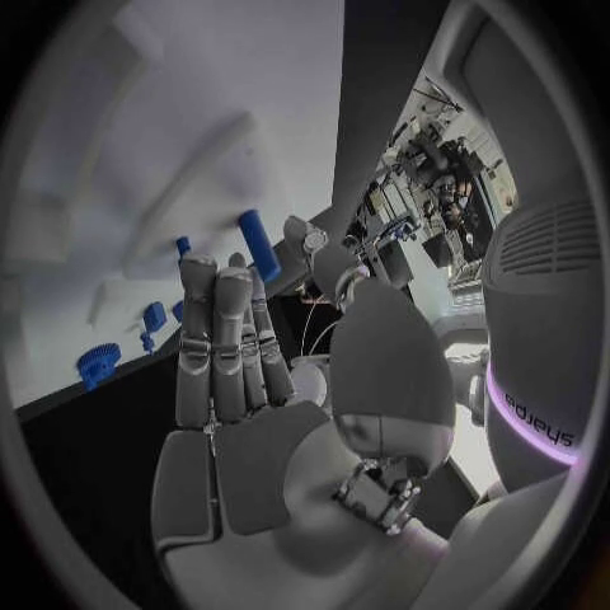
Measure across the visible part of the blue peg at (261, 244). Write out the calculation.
True size ≈ 1.5 cm
Edge pixels: (249, 250), (270, 241)
Apparent size = √((270 - 249)² + (250 - 241)²) = 23 px
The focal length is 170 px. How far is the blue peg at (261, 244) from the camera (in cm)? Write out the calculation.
Depth = focal length × true size / apparent size = 170 × 1.5 / 23 = 11.1 cm
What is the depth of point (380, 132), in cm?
11.4
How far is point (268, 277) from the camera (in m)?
0.110
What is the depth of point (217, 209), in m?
0.095
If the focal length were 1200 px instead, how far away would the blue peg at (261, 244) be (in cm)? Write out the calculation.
Depth = focal length × true size / apparent size = 1200 × 1.5 / 23 = 78.3 cm
